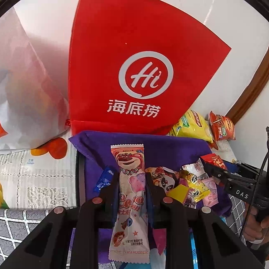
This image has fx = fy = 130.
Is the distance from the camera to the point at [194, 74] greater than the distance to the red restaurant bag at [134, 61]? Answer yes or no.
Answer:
Yes.
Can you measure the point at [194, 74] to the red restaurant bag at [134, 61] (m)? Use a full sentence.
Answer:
From the point at [194, 74] to the red restaurant bag at [134, 61] it is 0.102 m.
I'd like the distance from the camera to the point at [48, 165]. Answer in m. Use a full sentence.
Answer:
Seen from the camera, the point at [48, 165] lies at a depth of 0.191 m.
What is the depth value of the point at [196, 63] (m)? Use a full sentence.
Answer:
The distance from the camera to the point at [196, 63] comes out to 0.160 m.
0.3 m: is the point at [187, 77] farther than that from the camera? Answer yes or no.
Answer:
No.
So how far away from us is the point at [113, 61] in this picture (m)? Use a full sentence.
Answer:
The distance between the lens and the point at [113, 61] is 0.146 m.
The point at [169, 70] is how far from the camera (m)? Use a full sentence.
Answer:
The distance between the lens and the point at [169, 70] is 0.170 m.
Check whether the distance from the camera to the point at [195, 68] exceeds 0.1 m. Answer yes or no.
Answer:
Yes.
